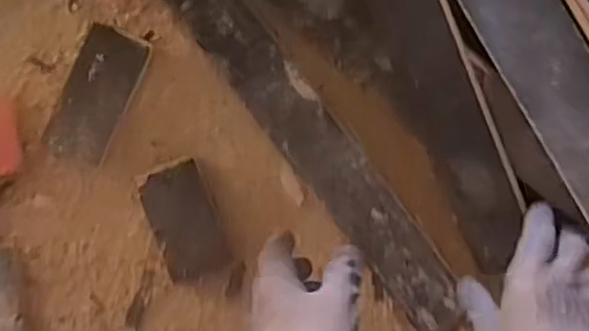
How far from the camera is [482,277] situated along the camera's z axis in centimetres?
60.1

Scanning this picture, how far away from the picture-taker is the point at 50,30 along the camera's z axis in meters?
0.611

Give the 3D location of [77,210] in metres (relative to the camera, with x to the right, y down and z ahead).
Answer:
(-0.211, 0.042, 0.618)

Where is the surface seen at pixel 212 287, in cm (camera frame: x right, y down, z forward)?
(-8.1, 11.8, 63.2)

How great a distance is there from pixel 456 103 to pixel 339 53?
13.1cm

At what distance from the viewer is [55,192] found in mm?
617

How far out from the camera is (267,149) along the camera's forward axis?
0.619 metres

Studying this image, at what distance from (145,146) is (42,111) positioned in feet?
0.348

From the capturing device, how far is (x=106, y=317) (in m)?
0.632

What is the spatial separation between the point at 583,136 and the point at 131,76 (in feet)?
1.313

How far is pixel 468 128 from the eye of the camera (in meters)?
0.523

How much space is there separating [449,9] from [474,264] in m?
0.252

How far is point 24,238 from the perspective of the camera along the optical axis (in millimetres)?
617

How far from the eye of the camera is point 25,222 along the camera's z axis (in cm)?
61.7

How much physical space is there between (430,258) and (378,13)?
243 millimetres

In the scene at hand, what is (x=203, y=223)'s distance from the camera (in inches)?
24.25

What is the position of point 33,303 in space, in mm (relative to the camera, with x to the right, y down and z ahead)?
(-252, 131, 622)
